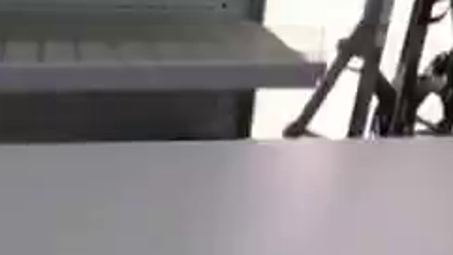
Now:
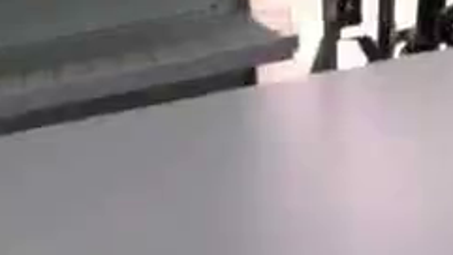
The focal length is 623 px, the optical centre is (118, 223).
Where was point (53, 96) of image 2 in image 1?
[34, 78]
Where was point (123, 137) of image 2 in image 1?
[155, 188]
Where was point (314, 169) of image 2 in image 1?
out of view
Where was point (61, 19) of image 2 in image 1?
out of view
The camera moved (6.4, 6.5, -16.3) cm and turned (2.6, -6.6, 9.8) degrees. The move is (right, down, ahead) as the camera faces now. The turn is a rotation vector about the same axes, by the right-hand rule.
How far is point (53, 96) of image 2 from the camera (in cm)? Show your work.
In image 1: (34, 78)
Lens distortion: small
Without the rotation = (34, 78) rotated by (-2.6, 6.6, -9.8) degrees = (86, 119)
Shift in x = 86 − 53 = 33 px
Pixels from centre = 86 − 118 = -32 px
Depth = (focal length × move right − pixels from centre × move ahead) ÷ shift = (623 × 6.4 − (-32) × (-16.3)) ÷ 33 = (3987.2 − 521.6) ÷ 33 = 3465.6 ÷ 33 = 105.0 cm
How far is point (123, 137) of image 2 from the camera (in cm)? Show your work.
In image 1: (155, 188)
Lens distortion: small
Without the rotation = (155, 188) rotated by (-2.6, 6.6, -9.8) degrees = (223, 204)
Shift in x = 223 − 123 = 100 px
Pixels from centre = 223 − 118 = 105 px
Depth = (focal length × move right − pixels from centre × move ahead) ÷ shift = (623 × 6.4 − 105 × (-16.3)) ÷ 100 = (3987.2 − (-1711.5)) ÷ 100 = 5698.7 ÷ 100 = 57.0 cm
